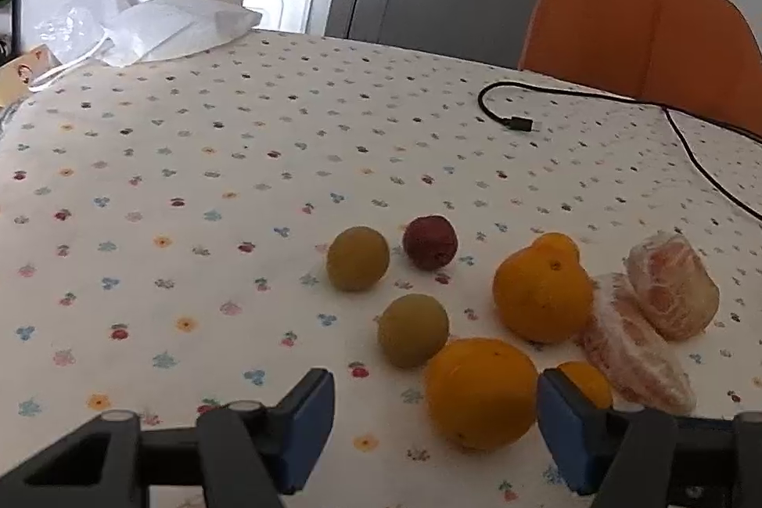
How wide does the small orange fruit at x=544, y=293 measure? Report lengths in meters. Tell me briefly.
The small orange fruit at x=544, y=293 has a width of 0.041 m.
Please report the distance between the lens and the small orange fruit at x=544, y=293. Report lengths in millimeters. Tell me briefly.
The small orange fruit at x=544, y=293 lies at roughly 229 mm from the camera.
